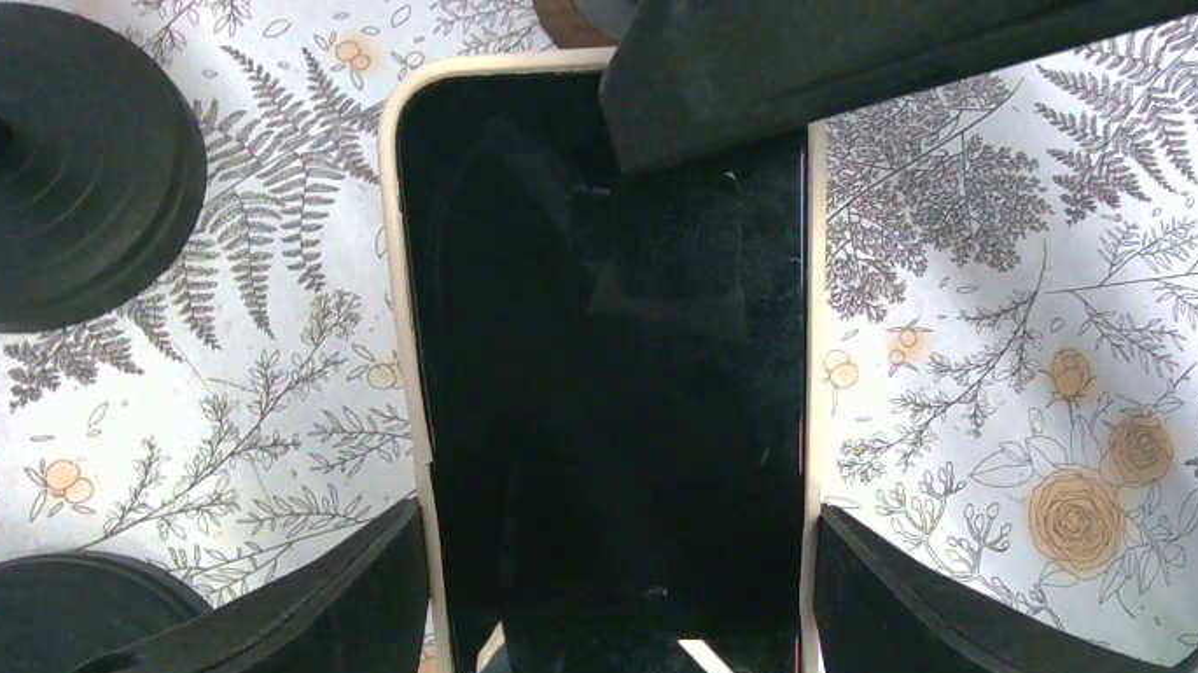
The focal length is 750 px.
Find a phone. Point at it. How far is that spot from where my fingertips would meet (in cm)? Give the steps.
Where the fingertips would meet: pixel (627, 522), depth: about 14.9 cm
Phone: pixel (605, 292), depth: about 13.1 cm
Ahead = object depth - fingertip depth = 13.1 - 14.9 = -1.8 cm
Right of the fingertips: about -0.3 cm
Down from the fingertips: about -4.2 cm
Total distance = sqrt(ahead^2 + right^2 + down^2) = sqrt((-1.8)^2 + (-0.3)^2 + (-4.2)^2) = 4.6 cm
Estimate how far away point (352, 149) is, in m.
0.271
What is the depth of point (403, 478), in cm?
25.4
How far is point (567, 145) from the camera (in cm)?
12.5
